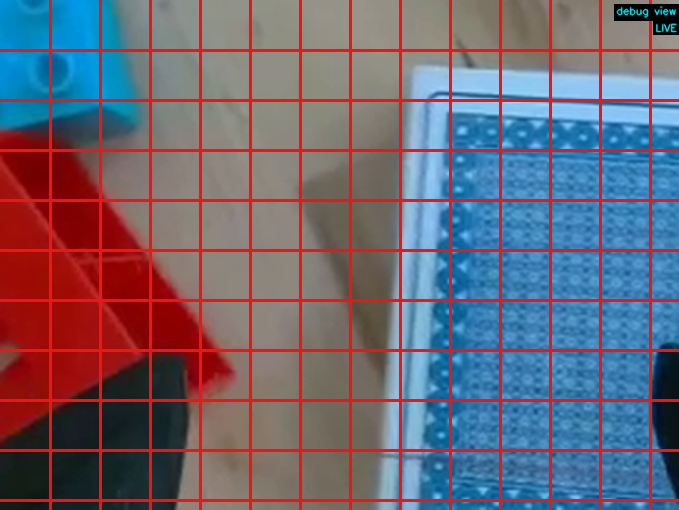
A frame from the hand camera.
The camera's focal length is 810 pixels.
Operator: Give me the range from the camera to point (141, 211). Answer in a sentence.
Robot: Point (141, 211) appears at a camera distance of 176 mm.
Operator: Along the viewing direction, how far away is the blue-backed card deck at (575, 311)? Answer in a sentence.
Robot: The camera is separated from the blue-backed card deck at (575, 311) by 146 mm.
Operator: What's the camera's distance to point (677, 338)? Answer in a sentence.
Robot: Point (677, 338) is at a depth of 143 mm.
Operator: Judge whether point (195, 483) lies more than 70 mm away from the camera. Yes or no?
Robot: Yes
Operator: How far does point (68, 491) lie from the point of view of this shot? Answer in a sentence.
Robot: The image puts point (68, 491) at a depth of 72 mm.
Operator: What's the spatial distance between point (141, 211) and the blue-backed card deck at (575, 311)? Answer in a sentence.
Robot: The distance of point (141, 211) from the blue-backed card deck at (575, 311) is about 92 mm.
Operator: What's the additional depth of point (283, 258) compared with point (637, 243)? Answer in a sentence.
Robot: Relative to point (637, 243), point (283, 258) is further back by 26 mm.
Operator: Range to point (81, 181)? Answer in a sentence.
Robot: The estimated depth of point (81, 181) from the camera is 168 mm.
